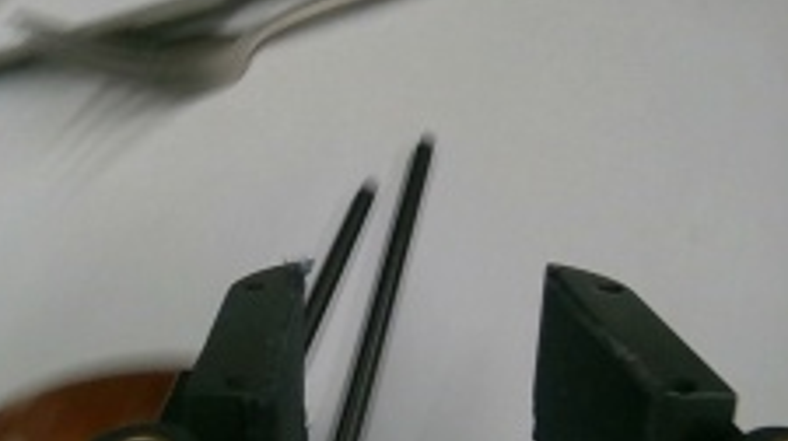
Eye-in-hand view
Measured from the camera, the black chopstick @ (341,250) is 18.3 centimetres away.
